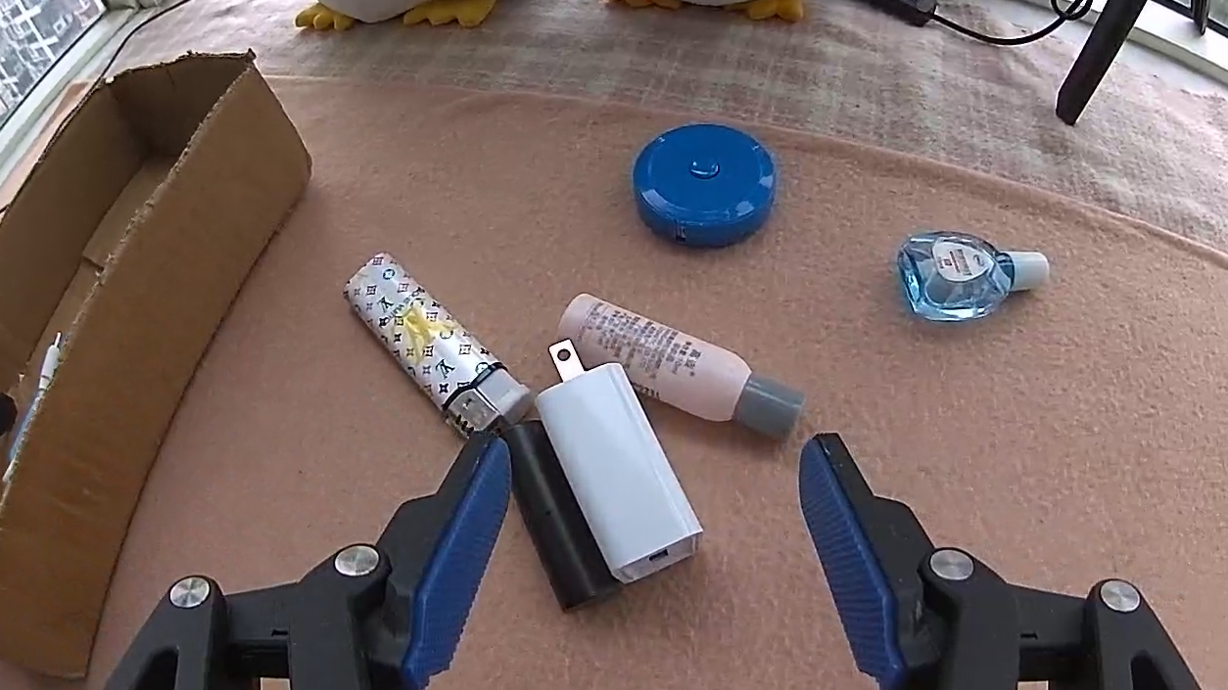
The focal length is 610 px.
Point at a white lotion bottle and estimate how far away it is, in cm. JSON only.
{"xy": [668, 365], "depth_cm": 16.0}
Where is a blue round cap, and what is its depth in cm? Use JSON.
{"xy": [706, 179], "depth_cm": 20.3}
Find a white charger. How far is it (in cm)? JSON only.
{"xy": [625, 484], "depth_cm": 12.8}
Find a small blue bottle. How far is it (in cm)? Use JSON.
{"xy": [956, 276], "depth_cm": 17.0}
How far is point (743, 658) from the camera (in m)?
0.13
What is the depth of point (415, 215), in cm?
22.1
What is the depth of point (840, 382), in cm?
17.3
